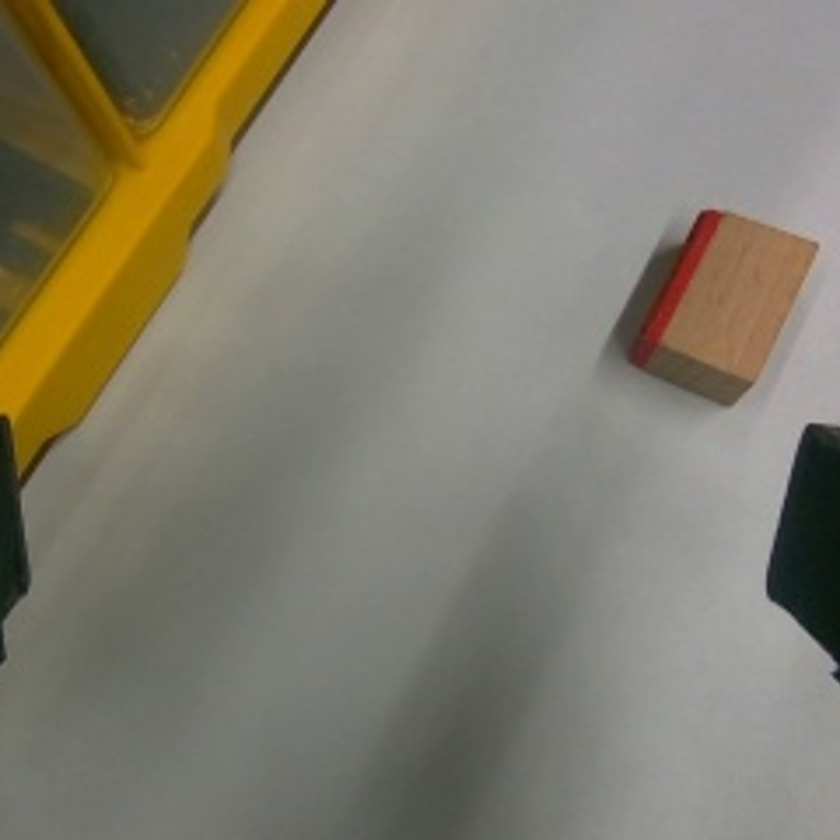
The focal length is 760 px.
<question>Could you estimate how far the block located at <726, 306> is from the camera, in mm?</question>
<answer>Around 157 mm</answer>
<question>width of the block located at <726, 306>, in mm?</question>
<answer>Around 24 mm</answer>
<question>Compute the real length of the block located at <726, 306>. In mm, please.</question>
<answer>Around 38 mm</answer>
